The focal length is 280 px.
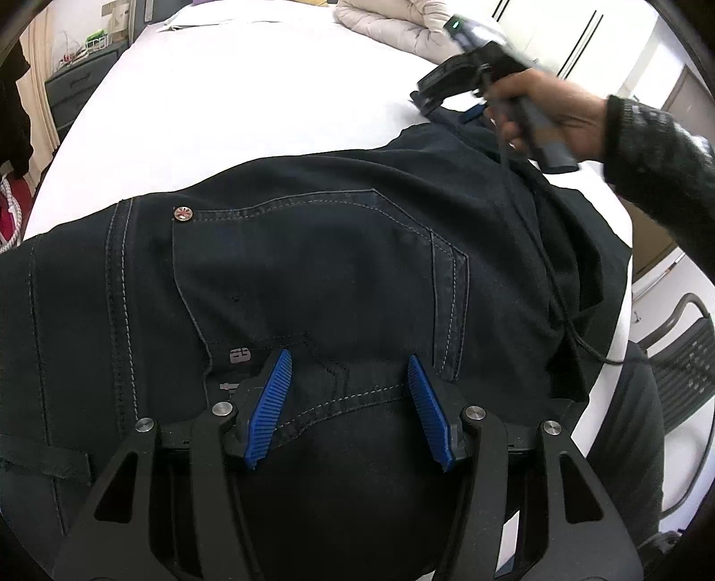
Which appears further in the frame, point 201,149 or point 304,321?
point 201,149

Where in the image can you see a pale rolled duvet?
(402, 22)

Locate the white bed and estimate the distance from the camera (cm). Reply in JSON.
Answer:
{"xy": [250, 98], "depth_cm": 24.9}

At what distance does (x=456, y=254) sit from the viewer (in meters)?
0.161

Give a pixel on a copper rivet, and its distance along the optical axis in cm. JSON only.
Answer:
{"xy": [183, 214], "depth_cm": 12.9}

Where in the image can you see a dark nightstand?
(72,90)

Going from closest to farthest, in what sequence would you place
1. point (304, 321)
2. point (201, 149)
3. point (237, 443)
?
point (237, 443)
point (304, 321)
point (201, 149)

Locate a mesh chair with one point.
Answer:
[683, 357]

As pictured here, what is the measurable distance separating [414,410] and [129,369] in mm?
129

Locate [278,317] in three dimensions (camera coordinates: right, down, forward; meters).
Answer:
(-0.036, 0.013, 0.127)

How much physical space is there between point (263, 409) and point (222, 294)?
6.3 cm

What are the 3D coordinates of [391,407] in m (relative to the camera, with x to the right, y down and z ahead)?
(0.016, 0.052, 0.116)

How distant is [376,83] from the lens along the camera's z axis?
0.376 m

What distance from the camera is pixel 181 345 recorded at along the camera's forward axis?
4.22 inches

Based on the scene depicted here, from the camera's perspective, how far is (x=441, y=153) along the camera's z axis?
0.669ft

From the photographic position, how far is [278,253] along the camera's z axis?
0.133 m

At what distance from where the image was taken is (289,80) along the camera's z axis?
301 millimetres

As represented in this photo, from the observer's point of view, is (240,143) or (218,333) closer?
(218,333)

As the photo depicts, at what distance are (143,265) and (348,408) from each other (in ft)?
0.392

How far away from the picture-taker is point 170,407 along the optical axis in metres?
0.093

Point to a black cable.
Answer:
(552,276)

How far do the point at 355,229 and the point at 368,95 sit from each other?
0.983ft

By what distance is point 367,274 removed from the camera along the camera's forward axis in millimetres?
142
